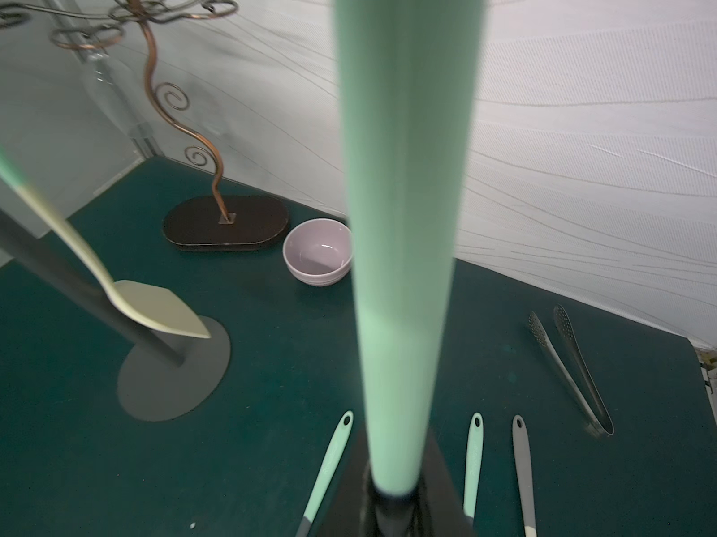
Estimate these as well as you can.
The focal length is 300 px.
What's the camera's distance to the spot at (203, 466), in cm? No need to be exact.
40 cm
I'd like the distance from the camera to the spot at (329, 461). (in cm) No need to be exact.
39 cm
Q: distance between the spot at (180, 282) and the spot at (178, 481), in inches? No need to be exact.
11 in
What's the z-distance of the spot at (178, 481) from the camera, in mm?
393 mm
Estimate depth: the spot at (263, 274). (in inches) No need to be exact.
22 in
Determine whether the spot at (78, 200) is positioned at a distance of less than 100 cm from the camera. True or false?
true
